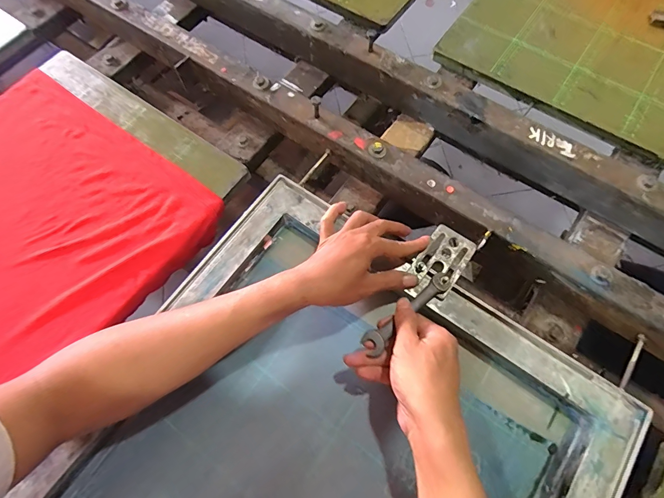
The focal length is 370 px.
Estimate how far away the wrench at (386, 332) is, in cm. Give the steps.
Edge pixels: (366, 355), (447, 275)
True size parallel to the image plane ≈ 12.4 cm
Apparent size = √((447 - 366)² + (355 - 275)²) = 114 px
Depth = focal length · true size / apparent size = 370 · 12.4 / 114 = 40.2 cm
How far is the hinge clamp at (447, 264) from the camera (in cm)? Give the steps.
Edge pixels: (455, 231), (416, 287)
True size parallel to the image plane ≈ 7.9 cm
Apparent size = √((455 - 416)² + (287 - 231)²) = 68 px
Depth = focal length · true size / apparent size = 370 · 7.9 / 68 = 43.0 cm
